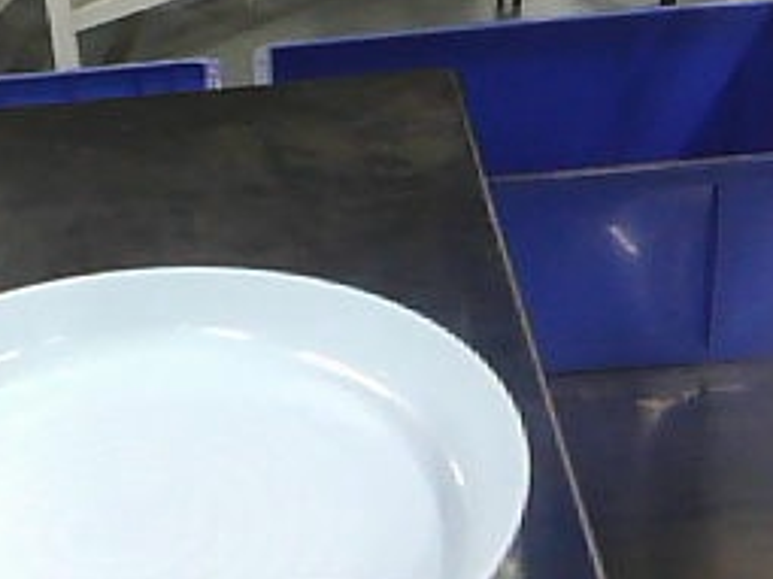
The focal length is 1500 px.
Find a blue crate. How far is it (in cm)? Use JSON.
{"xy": [753, 219], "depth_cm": 108.5}
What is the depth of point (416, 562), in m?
0.319
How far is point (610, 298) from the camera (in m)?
1.147
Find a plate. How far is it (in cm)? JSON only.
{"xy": [222, 438], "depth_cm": 36.7}
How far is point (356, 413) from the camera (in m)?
0.369
